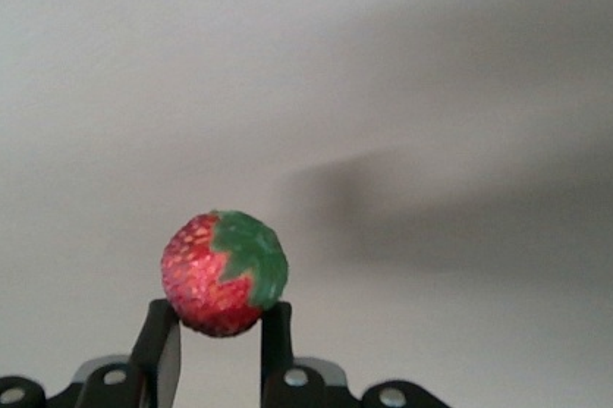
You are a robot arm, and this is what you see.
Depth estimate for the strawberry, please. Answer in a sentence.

The estimated depth of the strawberry from the camera is 0.146m.

